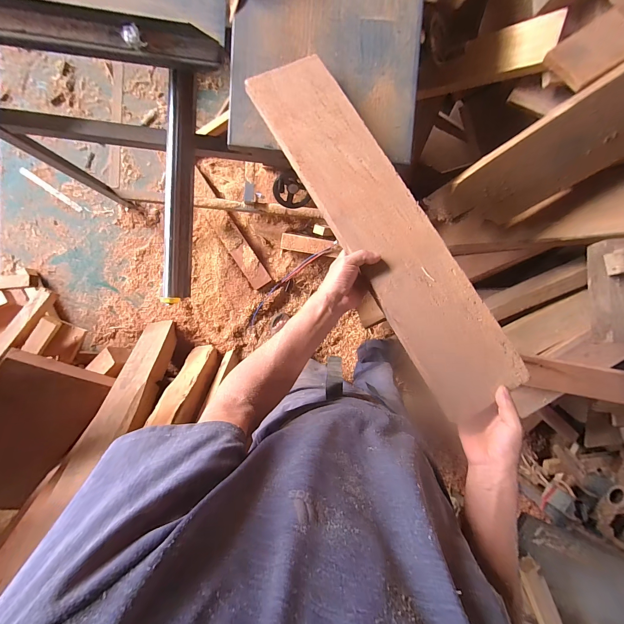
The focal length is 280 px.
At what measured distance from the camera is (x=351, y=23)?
604 mm

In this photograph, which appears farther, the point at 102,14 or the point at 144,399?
the point at 144,399

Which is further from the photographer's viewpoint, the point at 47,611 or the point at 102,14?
the point at 102,14

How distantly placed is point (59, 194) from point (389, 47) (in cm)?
136.9

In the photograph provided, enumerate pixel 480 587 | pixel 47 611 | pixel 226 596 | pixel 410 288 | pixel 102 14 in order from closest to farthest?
pixel 47 611 < pixel 226 596 < pixel 480 587 < pixel 410 288 < pixel 102 14

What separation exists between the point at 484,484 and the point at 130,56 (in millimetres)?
1010

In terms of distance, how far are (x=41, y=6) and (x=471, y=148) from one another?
120.9 cm

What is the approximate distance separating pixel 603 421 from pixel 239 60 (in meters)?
1.678

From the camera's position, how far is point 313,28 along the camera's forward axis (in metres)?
0.596

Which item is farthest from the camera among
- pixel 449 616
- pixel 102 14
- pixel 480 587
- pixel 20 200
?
pixel 20 200

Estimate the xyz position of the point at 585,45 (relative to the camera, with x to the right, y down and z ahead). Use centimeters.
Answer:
(65.9, -64.2, 68.0)

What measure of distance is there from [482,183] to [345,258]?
1.602 feet

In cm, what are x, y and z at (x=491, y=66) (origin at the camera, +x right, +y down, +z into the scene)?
(50.2, -68.6, 78.8)

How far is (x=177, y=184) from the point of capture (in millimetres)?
644

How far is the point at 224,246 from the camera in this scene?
1.252 m

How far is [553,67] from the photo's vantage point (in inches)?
27.09

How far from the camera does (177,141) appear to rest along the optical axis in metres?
0.632

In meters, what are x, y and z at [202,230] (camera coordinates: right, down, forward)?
(-0.488, -0.364, 1.261)

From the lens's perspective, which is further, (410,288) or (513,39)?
(513,39)

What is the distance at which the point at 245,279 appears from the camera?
1283 mm

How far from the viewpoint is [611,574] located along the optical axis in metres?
0.763

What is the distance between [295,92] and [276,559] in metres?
0.702

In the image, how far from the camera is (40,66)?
118.1 centimetres
